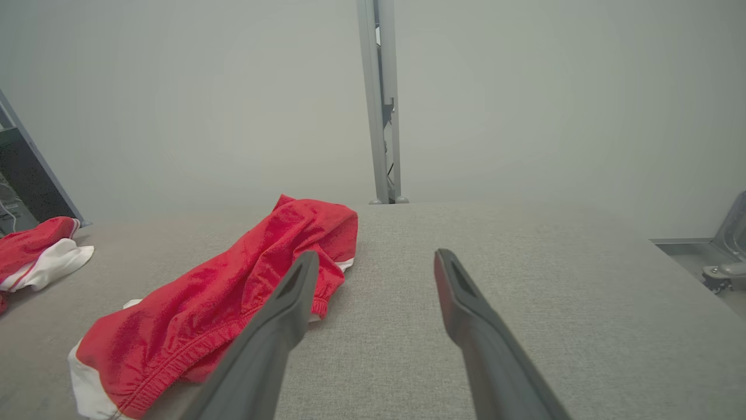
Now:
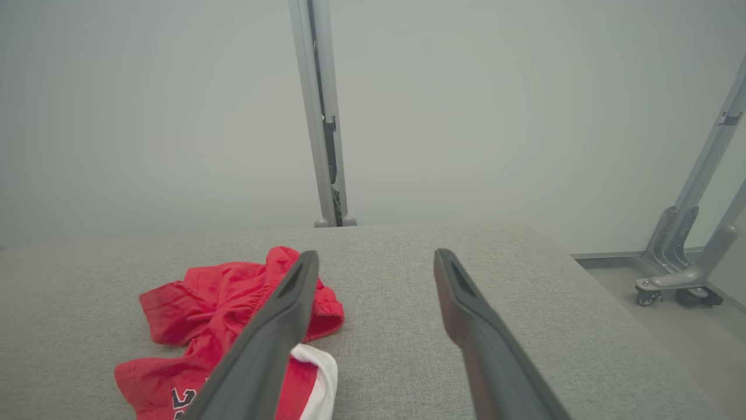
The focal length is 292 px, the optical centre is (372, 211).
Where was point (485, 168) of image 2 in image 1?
[544, 148]
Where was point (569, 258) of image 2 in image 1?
[642, 235]
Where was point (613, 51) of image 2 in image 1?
[688, 23]
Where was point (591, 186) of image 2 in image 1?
[659, 168]
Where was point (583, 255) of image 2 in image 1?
[646, 241]
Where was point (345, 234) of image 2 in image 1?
[411, 209]
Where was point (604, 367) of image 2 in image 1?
[685, 330]
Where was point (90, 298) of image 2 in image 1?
[197, 258]
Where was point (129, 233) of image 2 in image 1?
[202, 211]
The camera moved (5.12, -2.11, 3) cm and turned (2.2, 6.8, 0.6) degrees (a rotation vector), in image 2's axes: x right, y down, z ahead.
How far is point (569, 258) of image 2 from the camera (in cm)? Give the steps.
In image 1: (642, 235)
Lens distortion: too large to triangulate
Estimated depth ~ 41.4 cm
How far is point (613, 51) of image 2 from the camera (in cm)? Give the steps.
In image 1: (688, 23)
Lens distortion: too large to triangulate
Estimated depth ~ 61.3 cm
